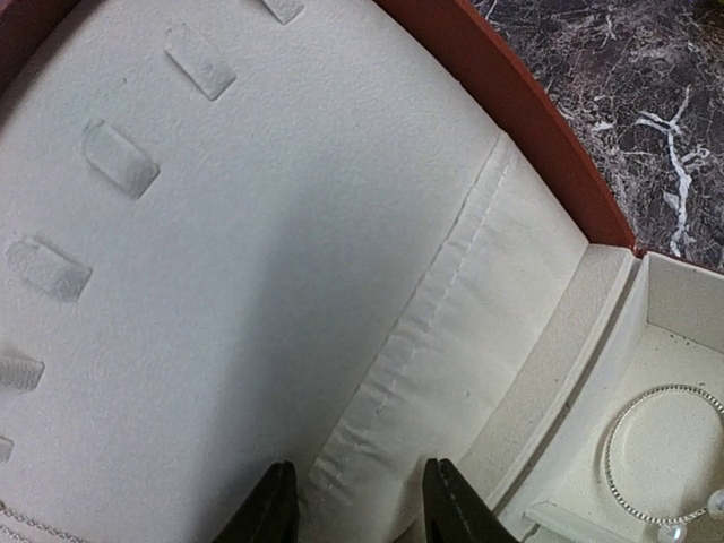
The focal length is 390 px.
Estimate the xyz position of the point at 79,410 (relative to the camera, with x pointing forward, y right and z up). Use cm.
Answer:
(6.7, -6.0, -3.0)

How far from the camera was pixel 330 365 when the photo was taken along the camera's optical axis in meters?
0.091

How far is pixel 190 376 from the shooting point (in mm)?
76

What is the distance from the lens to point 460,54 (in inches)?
3.34

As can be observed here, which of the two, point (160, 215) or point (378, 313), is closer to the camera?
point (160, 215)

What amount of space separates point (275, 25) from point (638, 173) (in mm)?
209

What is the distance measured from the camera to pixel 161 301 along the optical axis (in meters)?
0.071

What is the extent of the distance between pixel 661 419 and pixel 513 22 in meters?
0.383

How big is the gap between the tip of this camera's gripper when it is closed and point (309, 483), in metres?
0.015

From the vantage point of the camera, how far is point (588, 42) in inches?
9.60

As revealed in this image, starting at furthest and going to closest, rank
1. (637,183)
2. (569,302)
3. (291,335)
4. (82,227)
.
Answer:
(637,183) → (569,302) → (291,335) → (82,227)

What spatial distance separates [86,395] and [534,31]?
0.414 meters

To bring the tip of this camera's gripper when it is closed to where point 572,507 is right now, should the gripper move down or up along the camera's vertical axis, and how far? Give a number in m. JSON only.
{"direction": "down", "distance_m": 0.040}

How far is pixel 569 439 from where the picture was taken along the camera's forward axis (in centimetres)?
11.0

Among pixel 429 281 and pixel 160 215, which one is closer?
pixel 160 215

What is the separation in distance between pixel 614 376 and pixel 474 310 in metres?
0.073

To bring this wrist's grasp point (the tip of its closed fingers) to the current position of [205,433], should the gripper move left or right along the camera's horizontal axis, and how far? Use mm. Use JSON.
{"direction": "left", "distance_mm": 36}

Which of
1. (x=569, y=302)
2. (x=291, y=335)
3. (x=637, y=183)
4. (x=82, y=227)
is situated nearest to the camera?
(x=82, y=227)

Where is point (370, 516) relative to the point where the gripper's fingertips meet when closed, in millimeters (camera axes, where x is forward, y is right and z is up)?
(6, 3, -17)

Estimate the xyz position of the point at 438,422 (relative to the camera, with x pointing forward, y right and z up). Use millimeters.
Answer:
(102, 24, -42)

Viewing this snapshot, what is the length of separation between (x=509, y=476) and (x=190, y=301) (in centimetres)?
9.8

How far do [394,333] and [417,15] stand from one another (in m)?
0.079

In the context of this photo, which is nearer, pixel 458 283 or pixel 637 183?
pixel 458 283

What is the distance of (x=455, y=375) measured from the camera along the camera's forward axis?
103 millimetres

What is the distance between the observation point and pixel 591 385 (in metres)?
0.103

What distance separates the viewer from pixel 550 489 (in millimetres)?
121

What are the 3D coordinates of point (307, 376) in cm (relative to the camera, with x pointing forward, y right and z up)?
(8.9, -1.1, -2.4)
